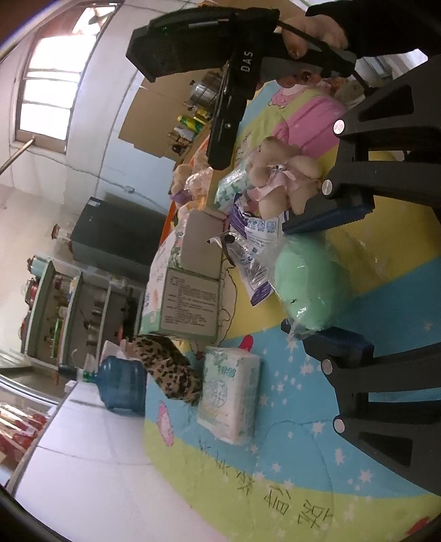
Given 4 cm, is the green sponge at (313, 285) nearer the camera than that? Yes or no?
no
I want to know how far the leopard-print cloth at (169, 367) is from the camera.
16.6 cm
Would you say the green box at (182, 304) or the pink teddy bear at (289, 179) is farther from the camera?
the green box
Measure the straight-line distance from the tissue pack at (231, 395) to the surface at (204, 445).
10.9 cm
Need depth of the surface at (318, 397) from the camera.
10.3 cm
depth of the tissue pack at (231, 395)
13.6 cm
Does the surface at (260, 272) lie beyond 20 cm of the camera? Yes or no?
no
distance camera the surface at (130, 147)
150.2 cm
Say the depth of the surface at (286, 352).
13.7 cm
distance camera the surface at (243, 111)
11.9 cm
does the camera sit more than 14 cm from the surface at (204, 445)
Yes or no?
yes
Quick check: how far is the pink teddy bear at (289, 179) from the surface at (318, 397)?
15.4 cm
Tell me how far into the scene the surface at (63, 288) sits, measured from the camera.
168.7 cm
